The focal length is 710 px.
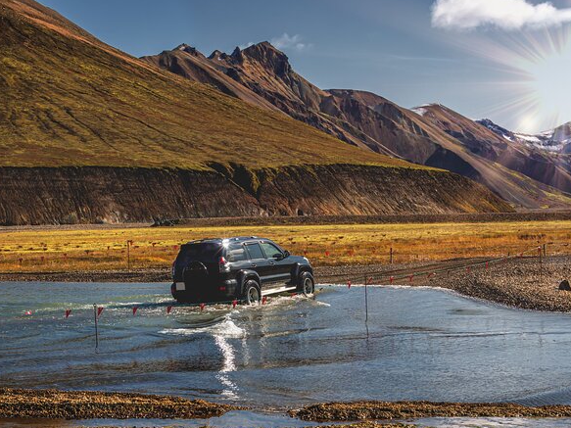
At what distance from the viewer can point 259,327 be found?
62.7 feet

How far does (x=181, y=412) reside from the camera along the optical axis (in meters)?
10.4

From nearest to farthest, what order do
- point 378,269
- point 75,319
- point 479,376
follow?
1. point 479,376
2. point 75,319
3. point 378,269

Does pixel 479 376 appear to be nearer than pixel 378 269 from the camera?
Yes

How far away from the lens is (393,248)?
5005cm

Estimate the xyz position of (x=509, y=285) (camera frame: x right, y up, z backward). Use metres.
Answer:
(8.44, -2.69, -26.65)

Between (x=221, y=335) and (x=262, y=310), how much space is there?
450 cm

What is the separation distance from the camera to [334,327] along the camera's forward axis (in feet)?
62.0

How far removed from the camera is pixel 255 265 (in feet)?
76.4

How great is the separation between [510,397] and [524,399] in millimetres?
222

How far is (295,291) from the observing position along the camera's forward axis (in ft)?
82.9

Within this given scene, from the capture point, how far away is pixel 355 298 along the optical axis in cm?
2512

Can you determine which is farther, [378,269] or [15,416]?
[378,269]

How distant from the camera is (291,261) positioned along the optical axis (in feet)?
82.6

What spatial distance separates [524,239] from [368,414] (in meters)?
52.2

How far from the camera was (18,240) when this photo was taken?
7448 centimetres

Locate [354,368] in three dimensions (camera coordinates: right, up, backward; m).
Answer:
(1.33, -2.99, -13.70)

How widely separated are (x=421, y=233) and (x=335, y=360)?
6225cm

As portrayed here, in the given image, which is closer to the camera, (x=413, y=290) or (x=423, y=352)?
(x=423, y=352)

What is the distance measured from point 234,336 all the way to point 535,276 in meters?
16.3

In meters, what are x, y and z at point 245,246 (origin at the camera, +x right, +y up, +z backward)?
(-1.32, -1.06, -23.30)

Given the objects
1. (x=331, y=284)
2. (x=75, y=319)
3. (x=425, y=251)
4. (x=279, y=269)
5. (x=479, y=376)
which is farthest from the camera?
(x=425, y=251)

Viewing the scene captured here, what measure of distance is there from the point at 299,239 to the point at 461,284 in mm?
38583
